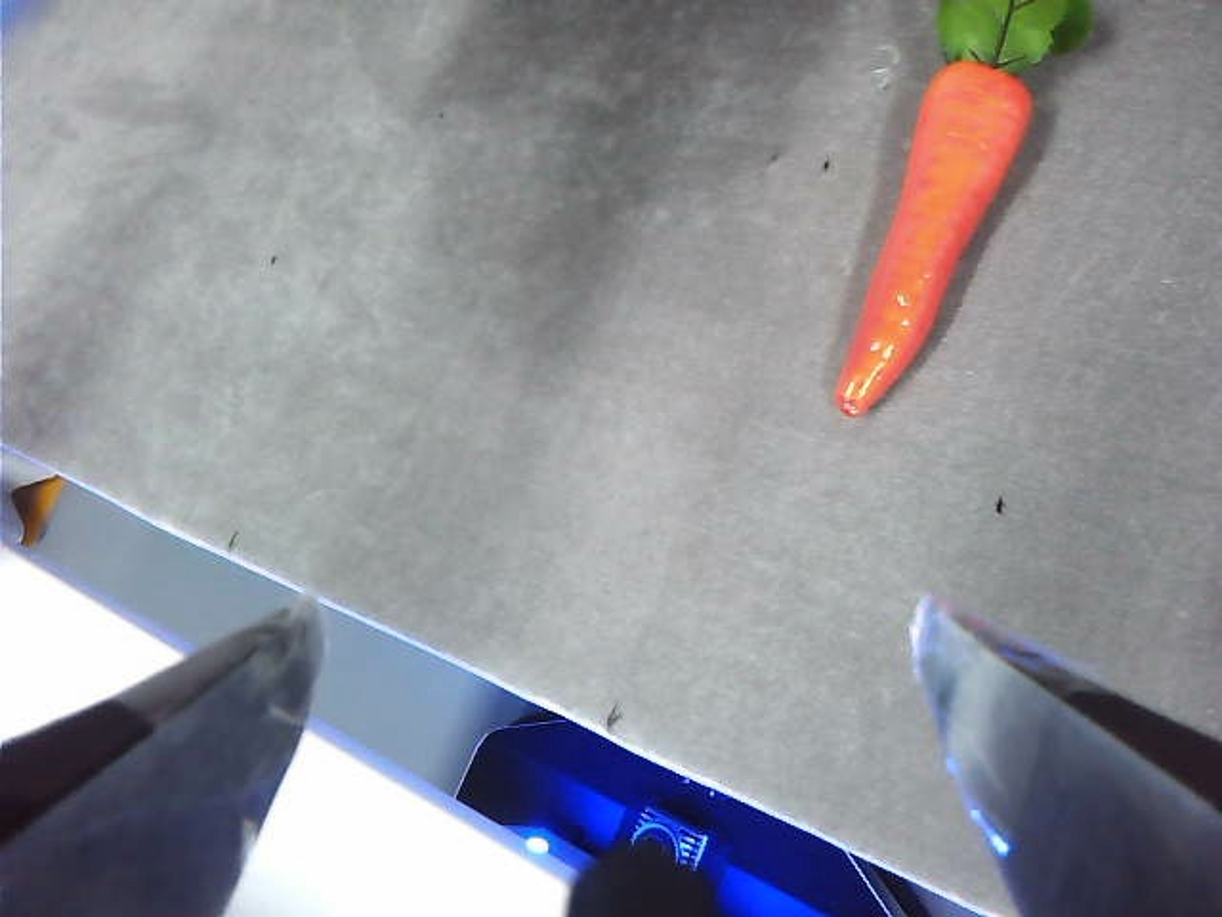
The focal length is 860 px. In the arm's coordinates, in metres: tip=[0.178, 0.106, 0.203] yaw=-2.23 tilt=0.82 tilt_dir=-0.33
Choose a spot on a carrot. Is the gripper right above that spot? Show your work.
Carrot: at (934, 209)
Spot straight below the gripper: (800, 732)
Gap right in the picture ≈ 0.066 m
Gap up in the picture ≈ 0.180 m
Picture right, in the arm's axes = (cos(yaw), sin(yaw)) = (cos(-2.23), sin(-2.23)) = (-0.612, -0.790)
Picture up, in the arm's axes = (-sin(yaw), cos(yaw)) = (0.790, -0.612)
Move = gap right × picture right + gap up × picture up = 0.066 × (-0.612, -0.790) + 0.180 × (0.790, -0.612) = (0.102, -0.162) m
Target = tip + move = (0.178, 0.106) + (0.102, -0.162) = (0.280, -0.056) m
Length of the move = √(0.102² + (-0.162)²) = 0.191 m
Lined up (within 0.02 m)? 0.191 ≥ 0.02, so no
